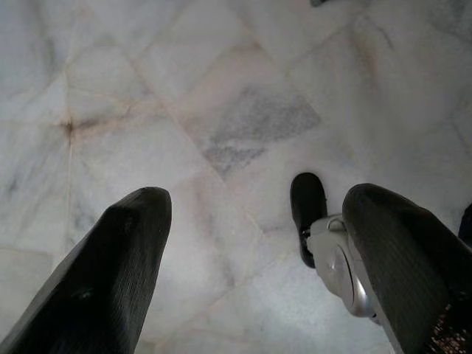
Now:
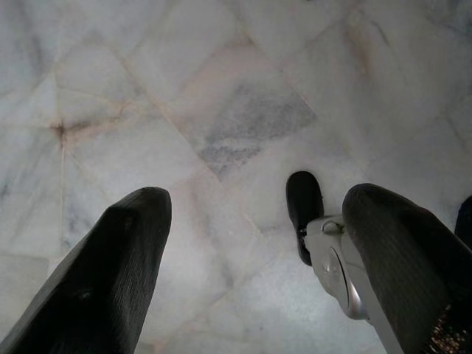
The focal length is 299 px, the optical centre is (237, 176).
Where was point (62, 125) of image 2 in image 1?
[71, 122]
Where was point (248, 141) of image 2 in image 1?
[253, 142]
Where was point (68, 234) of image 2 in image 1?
[73, 231]
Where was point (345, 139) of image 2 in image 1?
[349, 142]
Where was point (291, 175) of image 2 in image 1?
[296, 176]
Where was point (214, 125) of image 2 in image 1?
[219, 126]
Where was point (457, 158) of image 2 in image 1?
[461, 163]
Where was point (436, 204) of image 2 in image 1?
[440, 209]
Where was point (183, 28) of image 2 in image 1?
[192, 31]
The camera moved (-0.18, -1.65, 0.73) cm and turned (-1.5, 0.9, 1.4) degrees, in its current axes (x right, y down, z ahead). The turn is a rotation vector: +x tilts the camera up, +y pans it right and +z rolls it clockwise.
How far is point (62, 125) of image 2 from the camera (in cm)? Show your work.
Match in image 1: (71, 122)
Lens distortion: small
Without the rotation = (71, 122) rotated by (1.5, -0.9, -1.4) degrees = (63, 118)
Parallax in y = 118 - 125 = -7 px, too small to triangulate
Depth ~ 72.5 cm
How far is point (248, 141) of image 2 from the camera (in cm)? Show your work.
Match in image 1: (253, 142)
Lens distortion: small
Without the rotation = (253, 142) rotated by (1.5, -0.9, -1.4) degrees = (247, 134)
Parallax in y = 134 - 141 = -7 px, too small to triangulate
Depth ~ 66.7 cm
